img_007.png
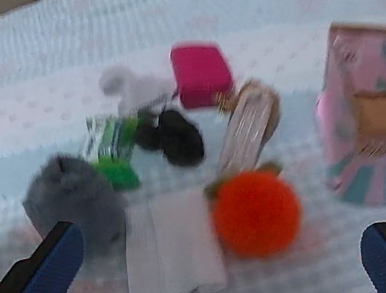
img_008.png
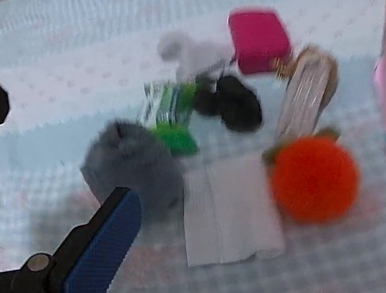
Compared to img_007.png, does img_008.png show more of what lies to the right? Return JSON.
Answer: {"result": "no"}
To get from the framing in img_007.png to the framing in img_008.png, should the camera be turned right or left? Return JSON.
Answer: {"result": "left"}
